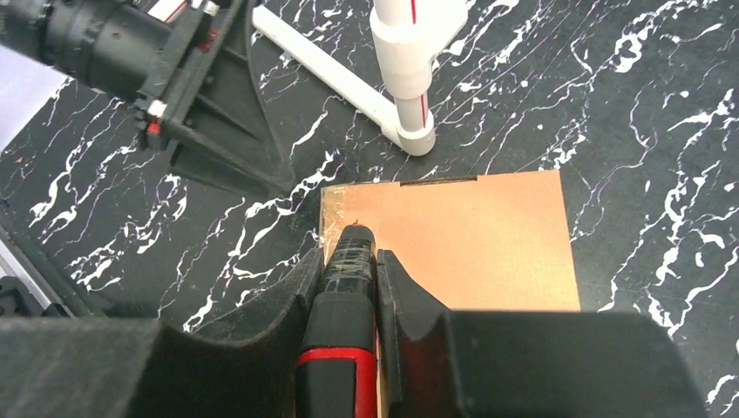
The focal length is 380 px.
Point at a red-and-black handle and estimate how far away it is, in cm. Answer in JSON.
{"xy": [337, 363], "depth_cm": 8.7}
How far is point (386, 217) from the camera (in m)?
0.294
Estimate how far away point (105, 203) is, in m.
0.434
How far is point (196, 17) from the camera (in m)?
0.228
